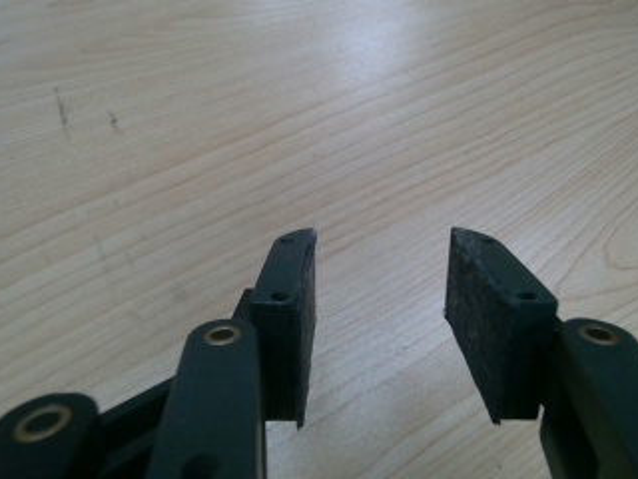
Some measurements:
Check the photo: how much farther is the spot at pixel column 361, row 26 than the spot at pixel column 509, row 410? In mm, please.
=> About 165 mm.
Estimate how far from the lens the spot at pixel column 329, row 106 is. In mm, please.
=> It's 207 mm away.
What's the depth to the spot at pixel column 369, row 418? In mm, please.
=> Roughly 132 mm.
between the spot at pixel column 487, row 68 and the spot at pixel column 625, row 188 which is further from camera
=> The spot at pixel column 487, row 68 is deeper.
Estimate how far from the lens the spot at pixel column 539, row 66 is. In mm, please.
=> It's roughly 220 mm from the lens.
